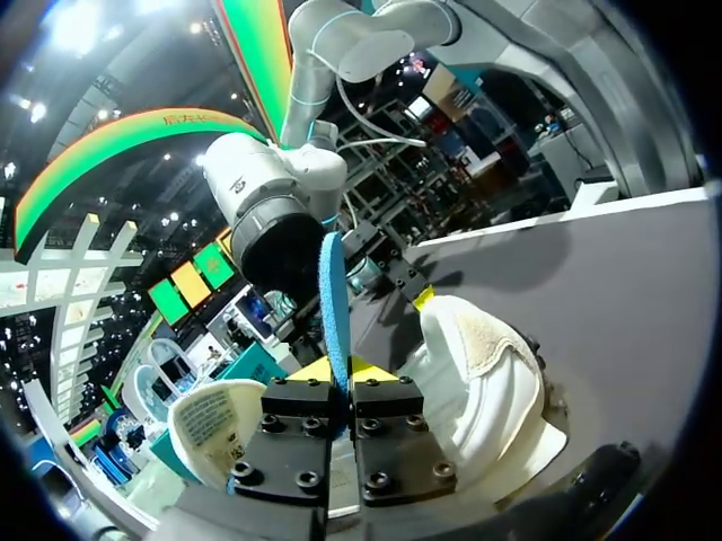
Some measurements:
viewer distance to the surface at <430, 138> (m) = 2.31
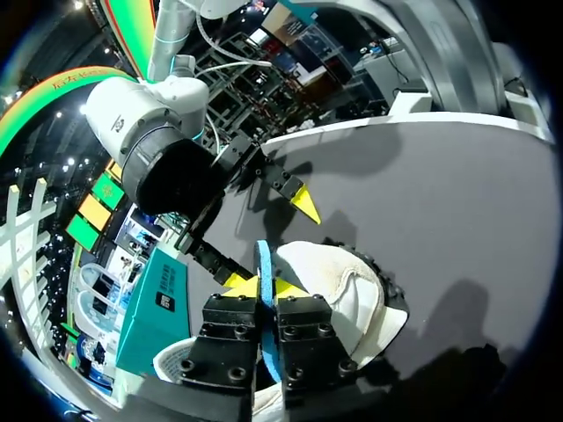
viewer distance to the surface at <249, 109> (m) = 2.09
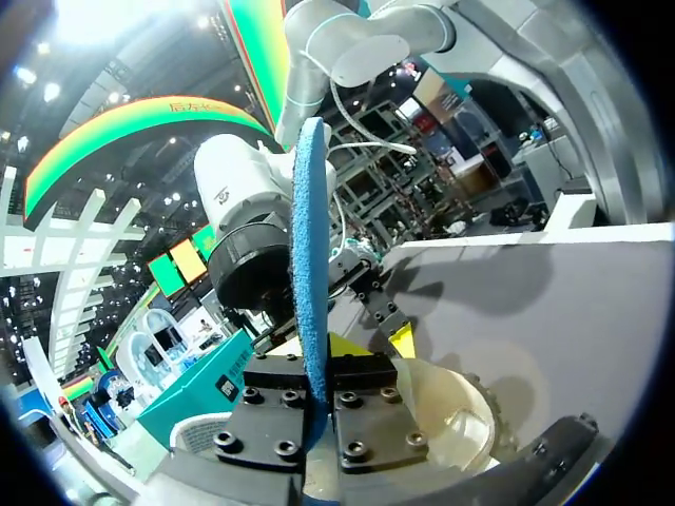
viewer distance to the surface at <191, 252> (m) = 6.22
